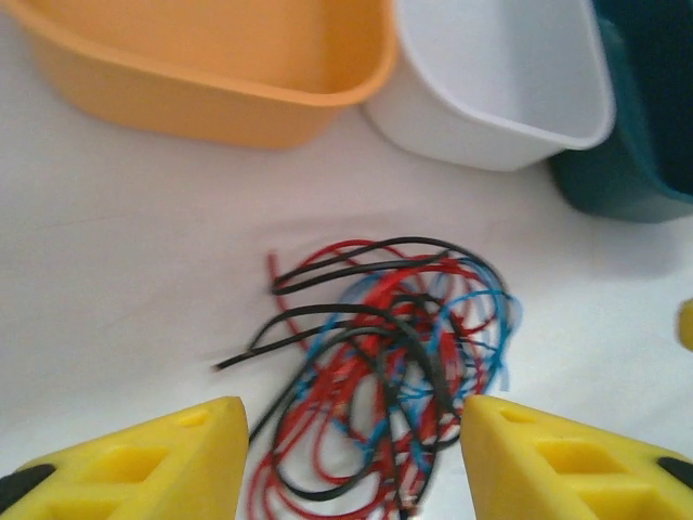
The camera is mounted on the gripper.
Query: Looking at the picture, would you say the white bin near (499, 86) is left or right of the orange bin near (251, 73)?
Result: Right.
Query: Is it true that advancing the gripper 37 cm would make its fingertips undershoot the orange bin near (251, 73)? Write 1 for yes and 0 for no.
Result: 0
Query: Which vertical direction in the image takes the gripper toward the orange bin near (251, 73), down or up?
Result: Up.
